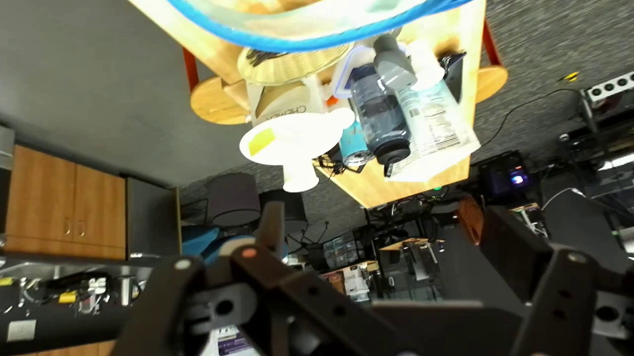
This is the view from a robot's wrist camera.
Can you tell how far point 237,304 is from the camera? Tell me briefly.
The camera is separated from point 237,304 by 0.113 m.
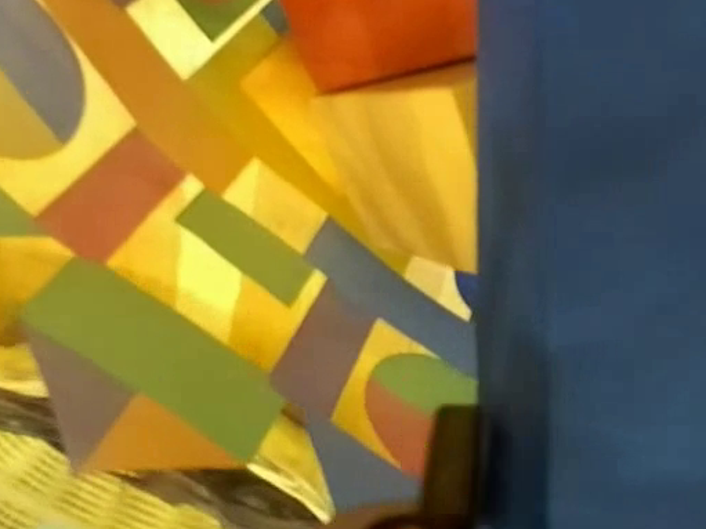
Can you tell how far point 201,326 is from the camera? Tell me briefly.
The camera is separated from point 201,326 by 0.210 m.
